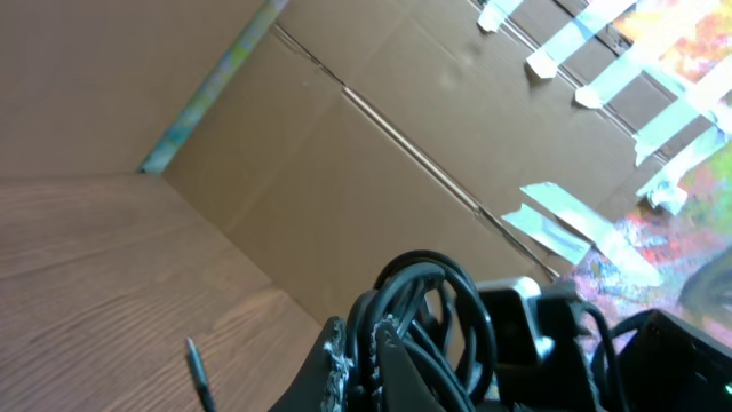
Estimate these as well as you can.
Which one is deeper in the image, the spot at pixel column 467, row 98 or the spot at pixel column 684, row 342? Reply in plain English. The spot at pixel column 467, row 98 is farther.
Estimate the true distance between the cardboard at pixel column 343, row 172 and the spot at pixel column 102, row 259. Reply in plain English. Estimated: 45.8 cm.
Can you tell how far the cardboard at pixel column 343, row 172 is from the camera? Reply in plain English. Roughly 81.0 cm from the viewpoint.
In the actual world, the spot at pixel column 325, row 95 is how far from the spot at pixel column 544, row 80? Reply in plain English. The distance is about 44.8 cm.
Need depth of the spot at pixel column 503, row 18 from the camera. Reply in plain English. About 73.2 cm from the camera.
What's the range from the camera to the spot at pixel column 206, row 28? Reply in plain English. About 66.5 cm.
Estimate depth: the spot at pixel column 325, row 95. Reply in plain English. Looks like 79.7 cm.
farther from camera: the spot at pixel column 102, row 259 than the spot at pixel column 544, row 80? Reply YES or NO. NO
